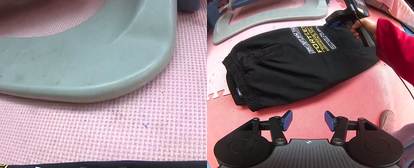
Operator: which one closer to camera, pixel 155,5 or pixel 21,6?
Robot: pixel 155,5
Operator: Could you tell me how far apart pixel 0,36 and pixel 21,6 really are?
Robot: 11 centimetres
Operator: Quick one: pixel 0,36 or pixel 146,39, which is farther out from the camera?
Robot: pixel 0,36
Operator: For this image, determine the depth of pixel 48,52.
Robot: 26 centimetres
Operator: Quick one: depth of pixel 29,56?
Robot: 27 centimetres
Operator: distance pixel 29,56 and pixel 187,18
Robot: 23 centimetres
